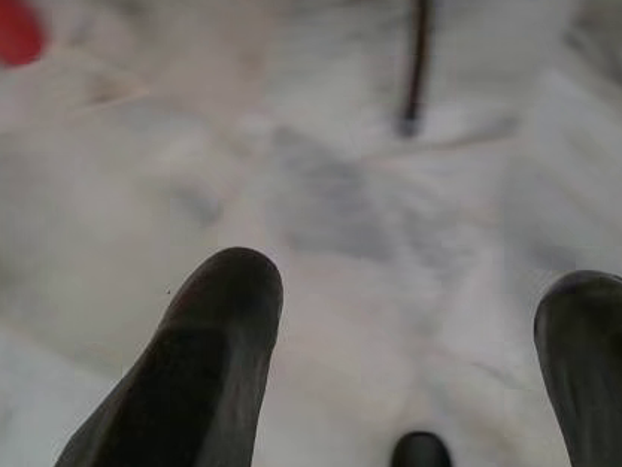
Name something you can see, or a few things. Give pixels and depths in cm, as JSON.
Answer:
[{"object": "floor", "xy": [333, 196], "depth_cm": 71.0}]

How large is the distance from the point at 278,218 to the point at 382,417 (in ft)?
0.828

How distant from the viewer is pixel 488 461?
0.616m

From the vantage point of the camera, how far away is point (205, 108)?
788mm

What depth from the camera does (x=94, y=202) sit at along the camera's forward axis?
772 millimetres

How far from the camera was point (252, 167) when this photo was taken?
0.740 m

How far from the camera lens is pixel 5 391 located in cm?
67.1

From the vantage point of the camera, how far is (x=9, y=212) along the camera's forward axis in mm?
784

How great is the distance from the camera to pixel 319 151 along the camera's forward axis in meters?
0.736

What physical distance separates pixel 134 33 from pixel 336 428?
1.898 feet

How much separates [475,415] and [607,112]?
436 millimetres

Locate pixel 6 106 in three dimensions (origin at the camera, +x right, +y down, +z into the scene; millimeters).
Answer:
(-398, -166, 841)

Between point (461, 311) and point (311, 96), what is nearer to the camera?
point (461, 311)

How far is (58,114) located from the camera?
2.711 feet

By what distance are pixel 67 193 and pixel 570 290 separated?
2.534ft

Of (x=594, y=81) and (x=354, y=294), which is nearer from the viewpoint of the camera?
(x=354, y=294)

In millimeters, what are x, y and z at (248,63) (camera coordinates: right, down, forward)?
(-79, -219, 803)
